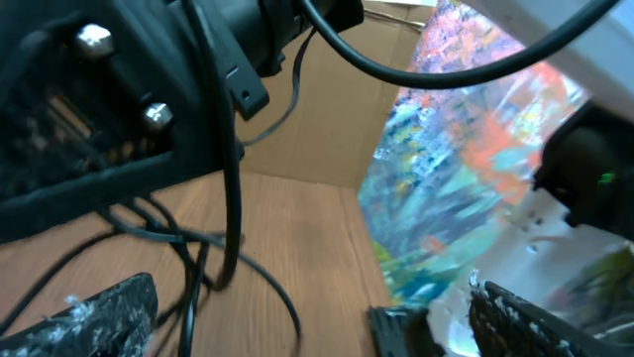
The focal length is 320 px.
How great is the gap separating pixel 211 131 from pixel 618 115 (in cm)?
27.8

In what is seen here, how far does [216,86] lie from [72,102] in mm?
35

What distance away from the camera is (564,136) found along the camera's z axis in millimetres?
268

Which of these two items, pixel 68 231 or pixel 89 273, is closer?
pixel 89 273

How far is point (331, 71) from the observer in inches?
28.80

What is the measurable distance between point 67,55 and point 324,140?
0.76 metres

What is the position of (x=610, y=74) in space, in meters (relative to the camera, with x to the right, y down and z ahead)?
(0.178, -0.063, 0.194)

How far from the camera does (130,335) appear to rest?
0.270ft

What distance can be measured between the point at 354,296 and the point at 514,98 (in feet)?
2.16

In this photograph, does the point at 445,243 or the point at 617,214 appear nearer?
the point at 617,214

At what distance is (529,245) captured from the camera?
275 mm

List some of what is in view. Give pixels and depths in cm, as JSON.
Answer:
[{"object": "colourful sheet", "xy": [466, 149], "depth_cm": 90.3}]

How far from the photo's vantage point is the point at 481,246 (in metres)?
1.12

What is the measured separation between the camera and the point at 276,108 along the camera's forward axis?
0.77 meters

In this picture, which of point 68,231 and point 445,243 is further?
point 445,243

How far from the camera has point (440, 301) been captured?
0.36m

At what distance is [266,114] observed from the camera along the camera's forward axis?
2.537ft

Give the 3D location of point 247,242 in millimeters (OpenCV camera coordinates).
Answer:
(-141, 126, 641)
